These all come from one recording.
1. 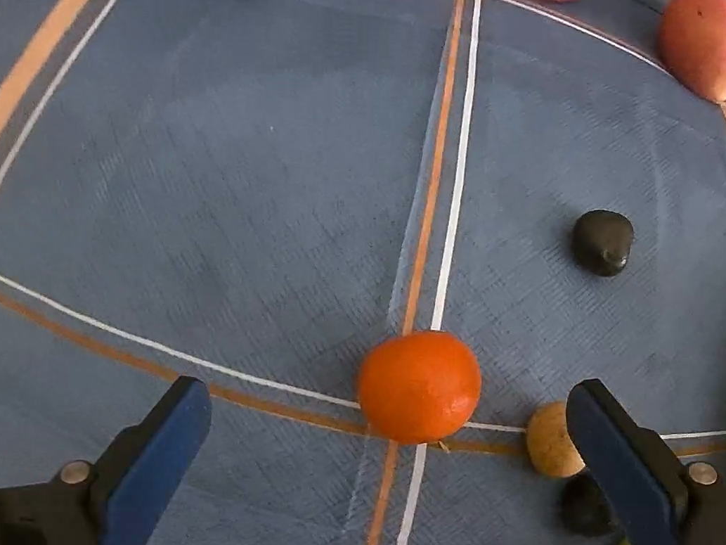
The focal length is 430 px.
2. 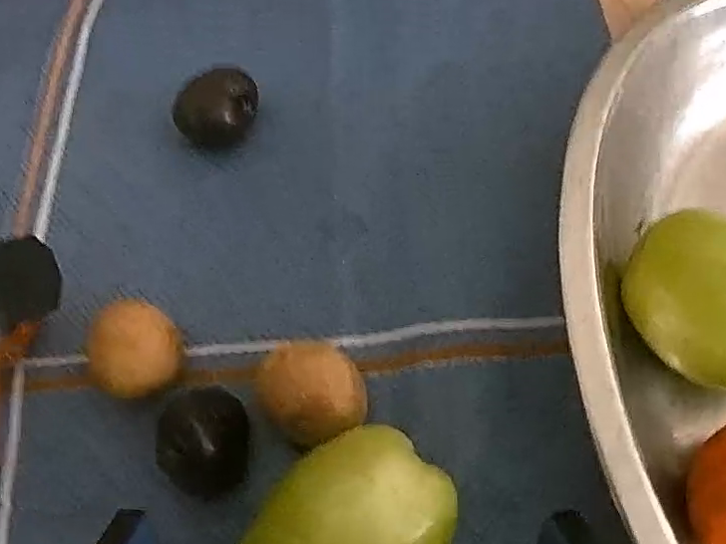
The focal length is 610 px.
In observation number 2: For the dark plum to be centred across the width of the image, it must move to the right.
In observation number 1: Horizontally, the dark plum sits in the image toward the right.
